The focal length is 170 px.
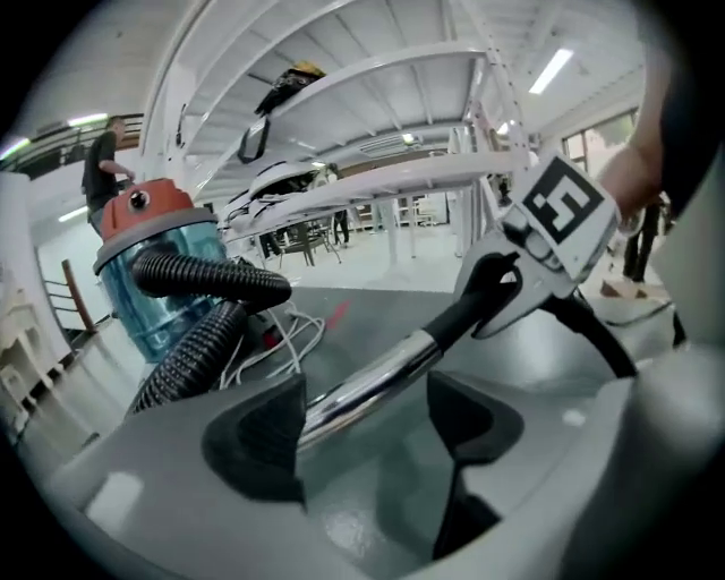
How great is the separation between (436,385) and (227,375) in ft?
1.365

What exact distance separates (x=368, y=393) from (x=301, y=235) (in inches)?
72.80

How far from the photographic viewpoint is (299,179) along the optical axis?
76.9 cm

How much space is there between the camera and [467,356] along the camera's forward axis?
0.266 meters

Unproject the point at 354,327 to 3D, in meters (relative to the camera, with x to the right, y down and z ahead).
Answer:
(-0.028, 0.091, 0.396)

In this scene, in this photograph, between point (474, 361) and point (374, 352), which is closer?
point (474, 361)

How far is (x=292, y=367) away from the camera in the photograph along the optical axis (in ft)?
0.978

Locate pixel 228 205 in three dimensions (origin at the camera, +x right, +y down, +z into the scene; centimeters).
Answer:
(-84.4, -51.6, 81.6)

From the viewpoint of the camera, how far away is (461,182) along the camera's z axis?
76.3cm

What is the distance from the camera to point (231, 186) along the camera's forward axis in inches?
39.42

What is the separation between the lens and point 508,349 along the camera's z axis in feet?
0.826

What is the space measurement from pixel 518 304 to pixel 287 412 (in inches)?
7.92

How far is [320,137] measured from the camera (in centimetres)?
75.1

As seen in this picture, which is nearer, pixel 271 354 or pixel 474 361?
pixel 474 361

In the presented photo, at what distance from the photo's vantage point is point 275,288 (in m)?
0.192

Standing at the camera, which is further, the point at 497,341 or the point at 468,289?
the point at 497,341

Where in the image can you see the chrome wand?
[374, 380]

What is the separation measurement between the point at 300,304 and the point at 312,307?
2.25 inches
